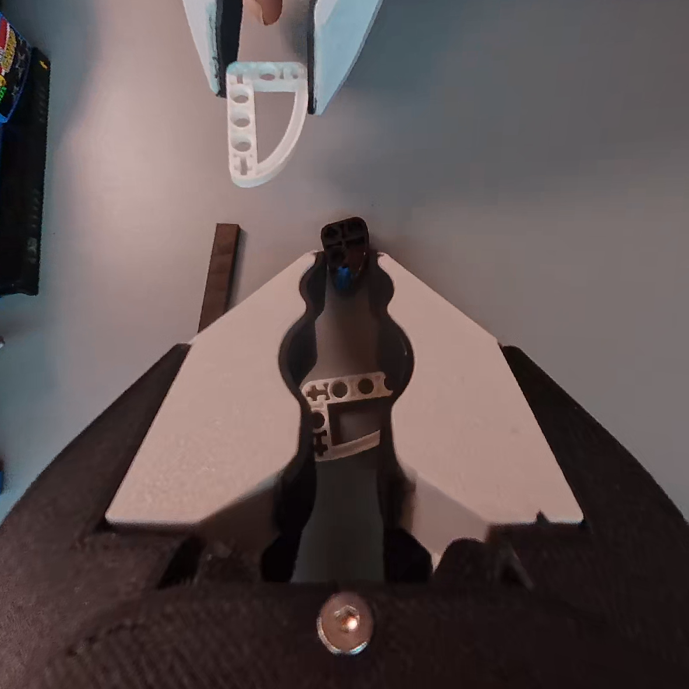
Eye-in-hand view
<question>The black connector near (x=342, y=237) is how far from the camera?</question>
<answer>5.9 inches</answer>
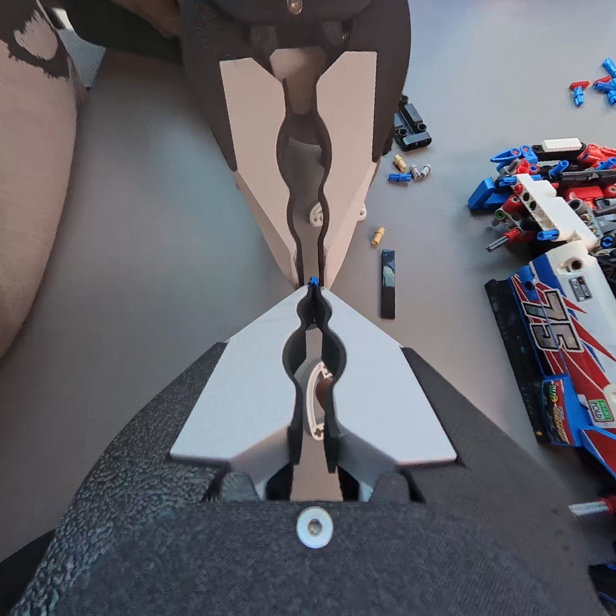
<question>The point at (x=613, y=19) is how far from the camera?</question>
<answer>11.4 inches</answer>
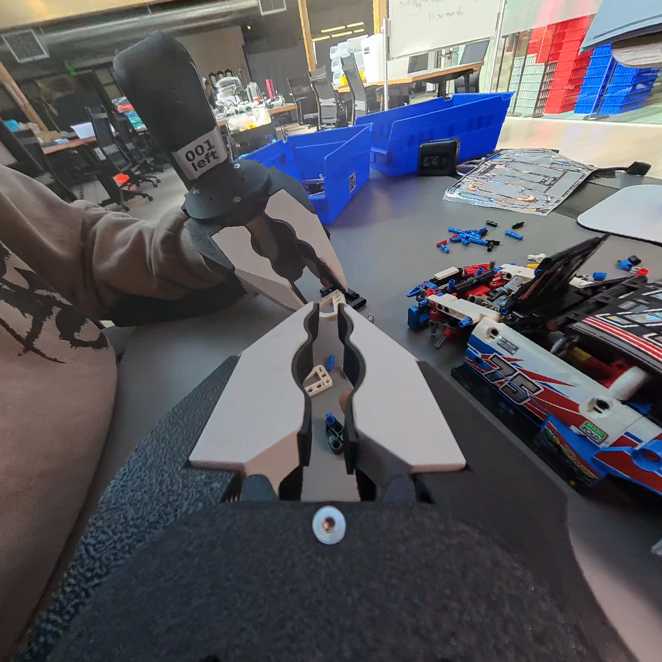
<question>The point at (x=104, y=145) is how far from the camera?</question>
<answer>132.6 inches</answer>
